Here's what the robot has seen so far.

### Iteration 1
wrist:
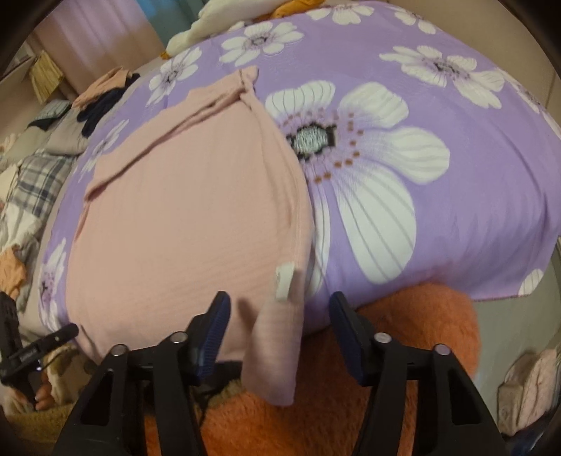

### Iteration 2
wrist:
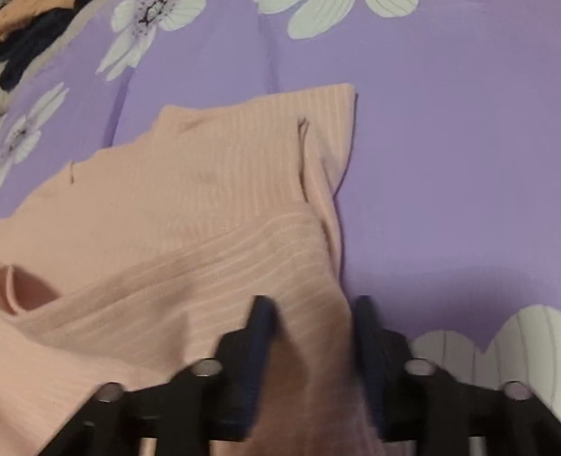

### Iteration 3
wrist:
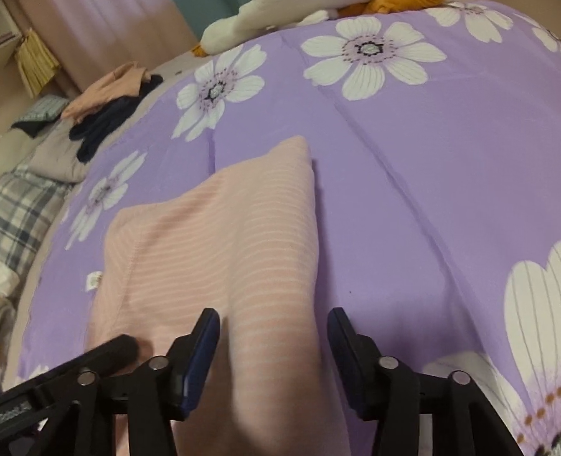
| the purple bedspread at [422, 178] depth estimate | 172 mm |
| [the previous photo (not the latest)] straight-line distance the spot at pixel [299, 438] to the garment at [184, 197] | 141 mm |
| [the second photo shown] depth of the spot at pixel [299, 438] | 93 mm |
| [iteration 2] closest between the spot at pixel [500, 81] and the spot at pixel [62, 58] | the spot at pixel [500, 81] |
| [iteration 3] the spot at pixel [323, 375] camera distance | 85 mm |
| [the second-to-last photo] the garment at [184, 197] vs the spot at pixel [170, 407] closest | the spot at pixel [170, 407] |
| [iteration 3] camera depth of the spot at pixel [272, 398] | 74 mm |
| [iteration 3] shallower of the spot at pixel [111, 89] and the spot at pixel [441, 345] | the spot at pixel [441, 345] |
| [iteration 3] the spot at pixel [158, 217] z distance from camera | 173 mm |
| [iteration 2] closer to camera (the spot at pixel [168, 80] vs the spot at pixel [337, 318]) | the spot at pixel [337, 318] |
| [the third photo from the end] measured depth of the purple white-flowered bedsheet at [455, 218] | 112 mm |
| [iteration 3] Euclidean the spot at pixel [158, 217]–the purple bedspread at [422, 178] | 197 mm |
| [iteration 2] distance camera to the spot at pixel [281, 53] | 248 mm |
